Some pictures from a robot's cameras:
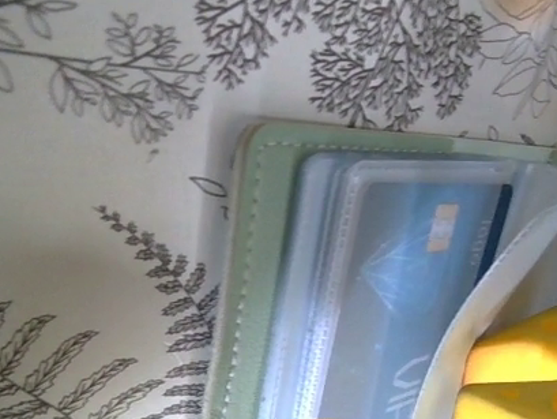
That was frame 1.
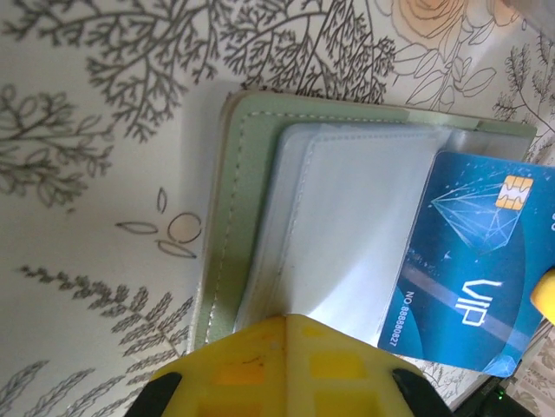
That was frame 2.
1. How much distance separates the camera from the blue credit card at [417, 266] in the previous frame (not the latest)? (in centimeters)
11.6 centimetres
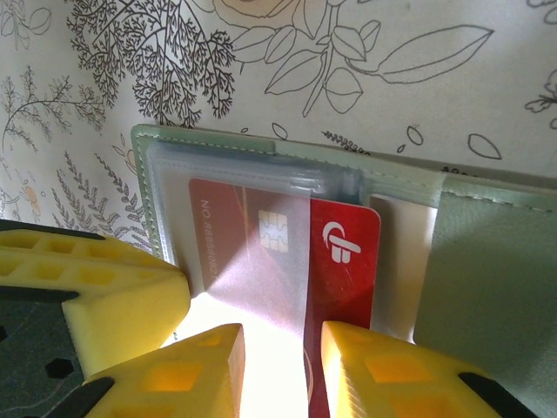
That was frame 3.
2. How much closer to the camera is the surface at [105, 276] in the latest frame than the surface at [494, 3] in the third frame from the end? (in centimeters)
2.4 centimetres
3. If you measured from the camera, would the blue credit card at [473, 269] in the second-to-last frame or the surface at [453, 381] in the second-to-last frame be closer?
the blue credit card at [473, 269] in the second-to-last frame
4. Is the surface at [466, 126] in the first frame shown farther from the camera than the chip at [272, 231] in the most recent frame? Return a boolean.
true
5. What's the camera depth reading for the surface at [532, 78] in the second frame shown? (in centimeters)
14.0 centimetres
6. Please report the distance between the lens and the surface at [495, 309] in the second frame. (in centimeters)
12.1 centimetres
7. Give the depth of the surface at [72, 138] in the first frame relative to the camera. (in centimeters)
7.8 centimetres
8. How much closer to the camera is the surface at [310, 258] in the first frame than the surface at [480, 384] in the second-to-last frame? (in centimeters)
30.2 centimetres
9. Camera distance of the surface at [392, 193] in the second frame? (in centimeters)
10.2 centimetres
